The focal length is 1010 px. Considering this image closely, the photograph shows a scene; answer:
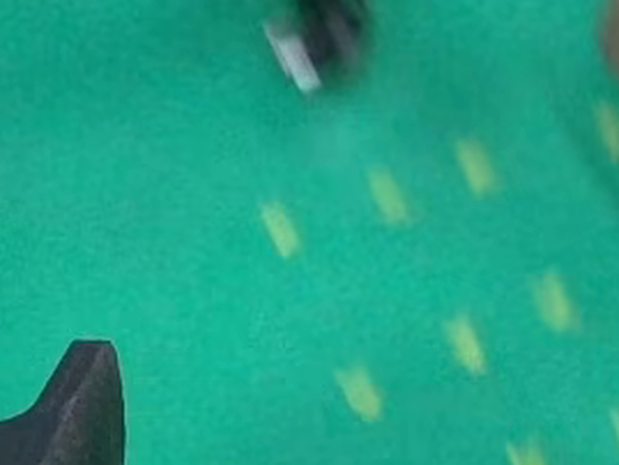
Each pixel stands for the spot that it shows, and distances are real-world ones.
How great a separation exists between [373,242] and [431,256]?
2.4cm

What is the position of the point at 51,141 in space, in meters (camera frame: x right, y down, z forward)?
(-0.111, -0.038, 0.450)

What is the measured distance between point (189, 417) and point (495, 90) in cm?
19.9

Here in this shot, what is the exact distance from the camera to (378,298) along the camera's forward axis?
1.312 ft

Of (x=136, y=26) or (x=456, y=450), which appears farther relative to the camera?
(x=136, y=26)

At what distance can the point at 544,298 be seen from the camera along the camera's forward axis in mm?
396

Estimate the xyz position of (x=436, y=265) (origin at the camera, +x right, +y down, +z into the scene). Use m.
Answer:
(0.052, 0.014, 0.406)

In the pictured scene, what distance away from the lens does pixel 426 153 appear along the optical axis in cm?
43.6

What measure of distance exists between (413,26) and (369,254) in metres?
0.124

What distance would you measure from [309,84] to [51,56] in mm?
119

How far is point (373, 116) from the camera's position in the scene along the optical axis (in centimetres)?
44.8

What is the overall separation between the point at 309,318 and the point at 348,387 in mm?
33

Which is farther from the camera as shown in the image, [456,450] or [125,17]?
[125,17]

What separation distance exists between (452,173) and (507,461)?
0.423ft

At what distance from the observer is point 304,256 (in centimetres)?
41.2

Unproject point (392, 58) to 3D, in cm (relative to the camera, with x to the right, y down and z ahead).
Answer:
(3.9, -7.8, 46.4)

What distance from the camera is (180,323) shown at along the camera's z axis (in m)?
0.399

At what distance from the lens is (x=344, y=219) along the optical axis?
0.420 m

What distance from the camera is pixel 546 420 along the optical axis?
0.370m

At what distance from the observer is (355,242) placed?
41.4 cm
